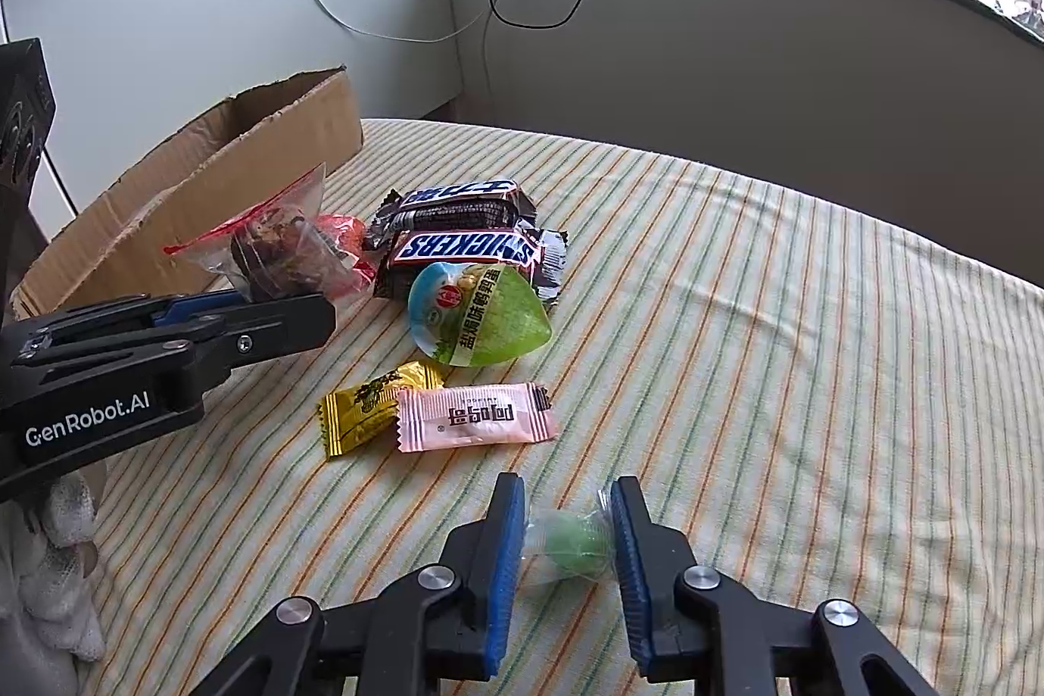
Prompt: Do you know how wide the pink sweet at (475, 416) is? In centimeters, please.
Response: around 2 cm

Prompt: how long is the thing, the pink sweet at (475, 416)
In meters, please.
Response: around 0.05 m

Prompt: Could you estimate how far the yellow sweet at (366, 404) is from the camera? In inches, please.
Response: around 6 in

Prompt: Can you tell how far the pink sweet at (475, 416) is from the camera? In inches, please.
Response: around 6 in

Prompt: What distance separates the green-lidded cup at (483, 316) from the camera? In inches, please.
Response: around 6 in

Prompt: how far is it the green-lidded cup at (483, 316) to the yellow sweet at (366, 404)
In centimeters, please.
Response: around 5 cm

